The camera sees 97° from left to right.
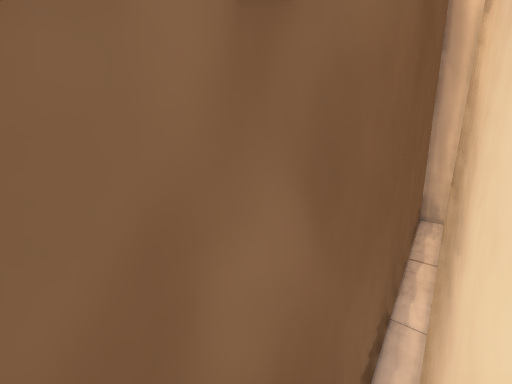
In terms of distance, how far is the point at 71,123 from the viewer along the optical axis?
0.383ft

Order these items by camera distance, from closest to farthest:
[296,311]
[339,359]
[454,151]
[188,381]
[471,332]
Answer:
[471,332] → [188,381] → [296,311] → [339,359] → [454,151]

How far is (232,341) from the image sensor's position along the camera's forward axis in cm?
24.1

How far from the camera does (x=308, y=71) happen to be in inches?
11.22

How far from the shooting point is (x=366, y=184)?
56.2cm

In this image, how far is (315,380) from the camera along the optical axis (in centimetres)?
46.6

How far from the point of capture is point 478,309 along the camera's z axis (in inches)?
6.25

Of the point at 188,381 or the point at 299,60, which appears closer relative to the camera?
the point at 188,381

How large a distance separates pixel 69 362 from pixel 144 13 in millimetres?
209

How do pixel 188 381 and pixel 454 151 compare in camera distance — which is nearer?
pixel 188 381

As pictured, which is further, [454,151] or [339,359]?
[454,151]

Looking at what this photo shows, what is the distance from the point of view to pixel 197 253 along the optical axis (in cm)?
19.0

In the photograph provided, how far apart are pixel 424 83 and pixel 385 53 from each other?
83.0 centimetres

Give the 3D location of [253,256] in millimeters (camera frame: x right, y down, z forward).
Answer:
(-3, 71, 250)

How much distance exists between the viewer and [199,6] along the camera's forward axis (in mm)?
162

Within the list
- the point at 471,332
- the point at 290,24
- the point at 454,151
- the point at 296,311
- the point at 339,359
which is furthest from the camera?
the point at 454,151

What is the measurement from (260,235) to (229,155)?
101 mm

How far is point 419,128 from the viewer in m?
1.221

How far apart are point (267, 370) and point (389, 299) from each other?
3.949ft

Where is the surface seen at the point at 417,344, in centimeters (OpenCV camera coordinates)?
(86.9, 82.0, 121.8)

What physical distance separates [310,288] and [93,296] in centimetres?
32.7

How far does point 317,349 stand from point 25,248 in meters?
0.502

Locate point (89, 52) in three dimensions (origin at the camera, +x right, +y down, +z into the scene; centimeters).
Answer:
(-8.7, -7.3, 11.8)
